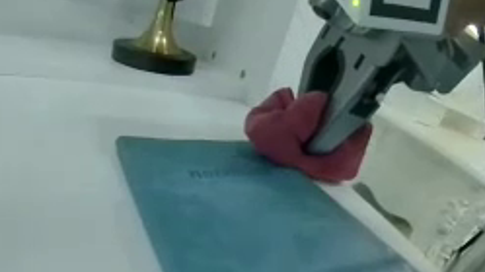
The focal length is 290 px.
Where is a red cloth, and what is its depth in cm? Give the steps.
Location: (281, 125)
Edges: (293, 166), (322, 94)
Apparent span = √((322 - 293)² + (166 - 94)²) = 78 px
Physical span ≈ 6.6 cm
Distance from the camera = focal length × physical span / apparent span = 290 × 6.6 / 78 = 24.5 cm
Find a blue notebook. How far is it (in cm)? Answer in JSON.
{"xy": [242, 230], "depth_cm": 17.6}
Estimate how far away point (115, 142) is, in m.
0.22
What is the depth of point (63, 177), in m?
0.18
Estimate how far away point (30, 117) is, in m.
0.23
